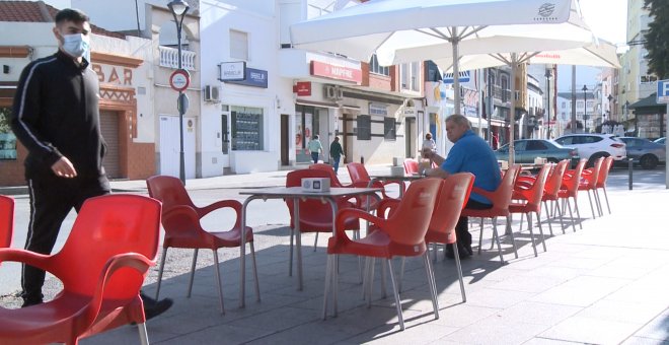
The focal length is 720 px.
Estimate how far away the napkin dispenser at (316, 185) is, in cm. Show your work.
Endpoints: (301, 184), (330, 184)
True size ~ 23.3 cm
Size in pixels = 330 - 301 = 29 px
Depth = focal length * true size / size in pixels = 720 * 23.3 / 29 = 578.5 cm
